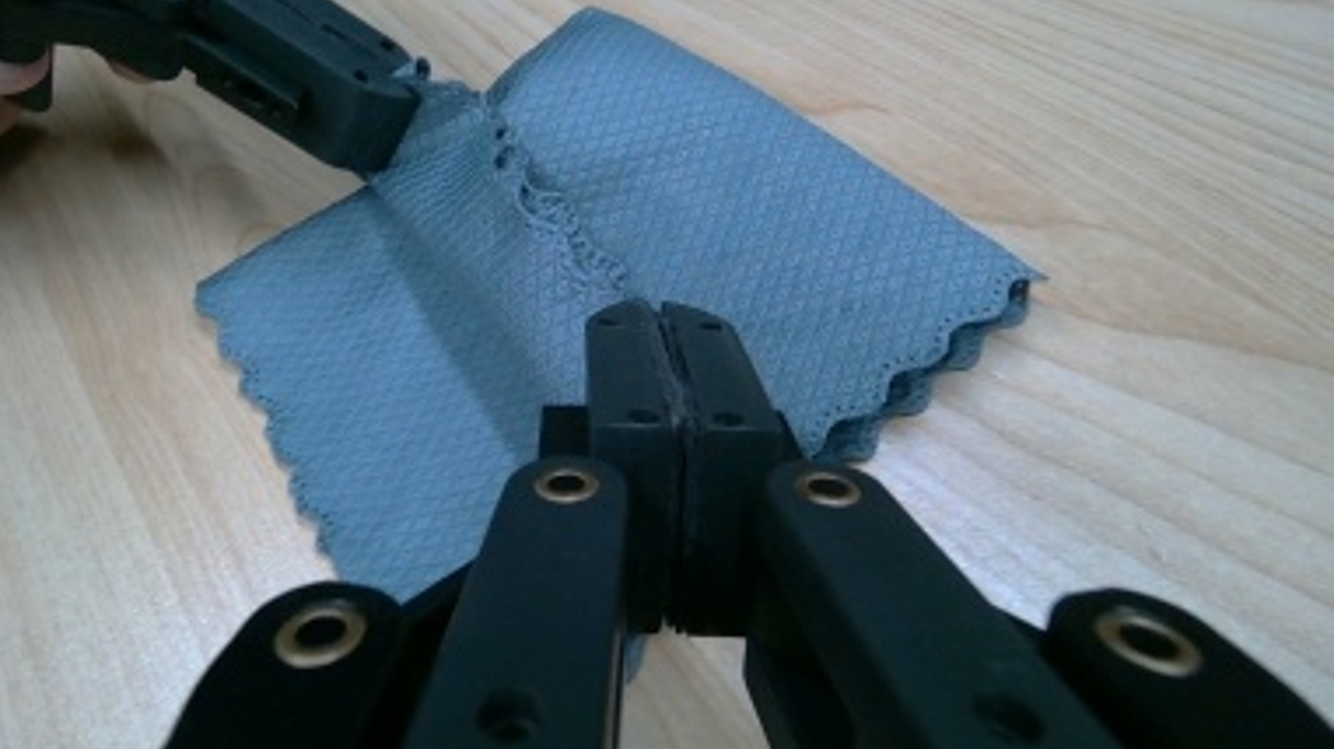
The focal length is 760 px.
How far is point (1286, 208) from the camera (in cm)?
14.6
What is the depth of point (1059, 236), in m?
0.149
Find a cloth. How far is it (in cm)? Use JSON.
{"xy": [600, 183], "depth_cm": 14.8}
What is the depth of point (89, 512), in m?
0.142
